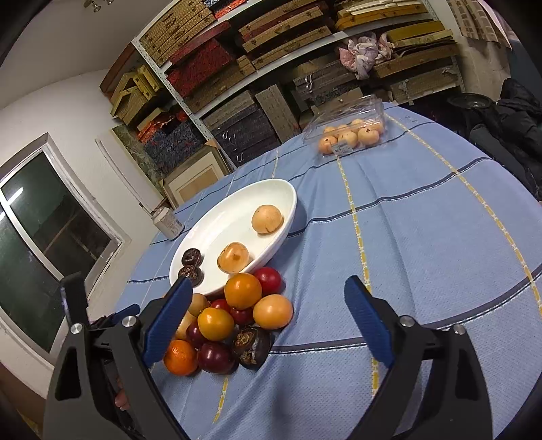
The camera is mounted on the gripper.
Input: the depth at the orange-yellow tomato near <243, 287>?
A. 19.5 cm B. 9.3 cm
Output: A
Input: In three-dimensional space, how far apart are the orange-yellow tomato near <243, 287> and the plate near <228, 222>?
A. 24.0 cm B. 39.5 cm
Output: A
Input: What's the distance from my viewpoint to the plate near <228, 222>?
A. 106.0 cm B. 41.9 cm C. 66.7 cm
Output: B
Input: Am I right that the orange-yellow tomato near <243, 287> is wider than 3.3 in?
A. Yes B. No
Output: B
